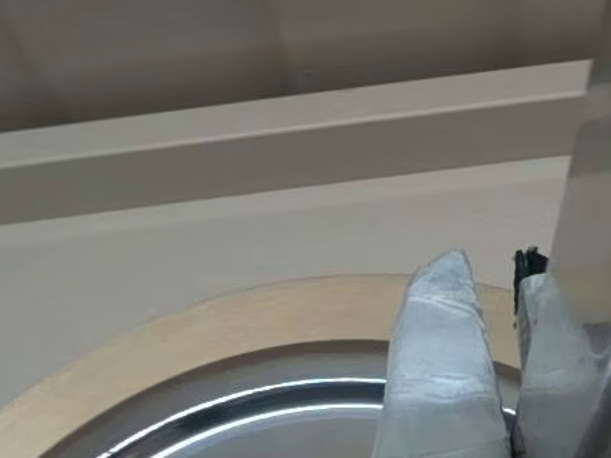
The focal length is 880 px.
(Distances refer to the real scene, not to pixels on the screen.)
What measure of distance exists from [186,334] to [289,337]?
30mm

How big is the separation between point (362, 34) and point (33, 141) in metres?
0.105

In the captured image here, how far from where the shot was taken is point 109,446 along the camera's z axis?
0.794 ft

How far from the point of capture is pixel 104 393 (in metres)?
0.252

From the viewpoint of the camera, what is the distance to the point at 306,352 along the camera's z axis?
249 millimetres

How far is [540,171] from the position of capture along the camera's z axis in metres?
0.280

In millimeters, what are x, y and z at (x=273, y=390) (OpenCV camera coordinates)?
(-8, 45, 244)

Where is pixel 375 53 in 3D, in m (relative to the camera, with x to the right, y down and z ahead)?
(0.022, -0.053, 0.274)

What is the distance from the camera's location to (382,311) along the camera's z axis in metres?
0.254

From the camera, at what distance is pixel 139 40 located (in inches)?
10.60

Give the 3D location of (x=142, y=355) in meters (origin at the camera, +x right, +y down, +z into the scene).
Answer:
(-0.045, 0.036, 0.257)

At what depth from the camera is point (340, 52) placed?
0.273m

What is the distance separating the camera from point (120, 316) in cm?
27.4

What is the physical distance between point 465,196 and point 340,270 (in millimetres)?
47

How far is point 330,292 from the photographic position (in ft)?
0.858
